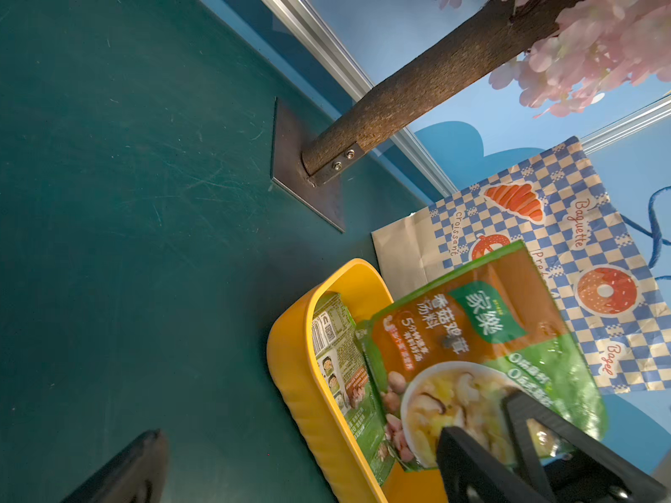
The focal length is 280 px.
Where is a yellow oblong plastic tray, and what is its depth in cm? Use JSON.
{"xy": [356, 280], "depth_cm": 30.1}
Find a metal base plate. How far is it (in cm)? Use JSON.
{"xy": [291, 135], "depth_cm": 36.4}
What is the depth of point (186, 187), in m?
0.23
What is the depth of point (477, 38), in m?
0.25
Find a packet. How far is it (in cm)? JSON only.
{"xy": [473, 339], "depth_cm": 23.8}
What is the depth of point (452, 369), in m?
0.25
